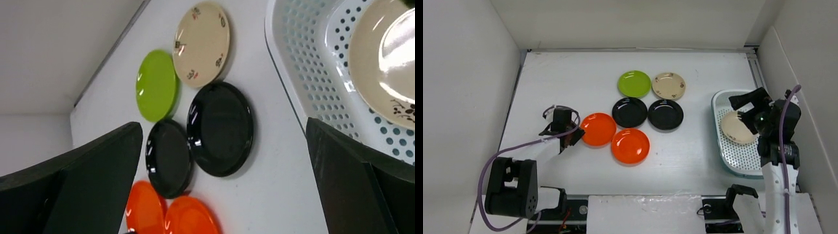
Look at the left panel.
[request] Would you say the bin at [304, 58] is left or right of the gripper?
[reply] Should be right.
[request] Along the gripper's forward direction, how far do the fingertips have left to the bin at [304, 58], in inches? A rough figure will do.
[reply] 6 inches from the fingertips.
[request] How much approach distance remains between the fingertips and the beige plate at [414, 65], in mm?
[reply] Estimated 116 millimetres.
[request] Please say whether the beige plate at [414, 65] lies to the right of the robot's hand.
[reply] yep
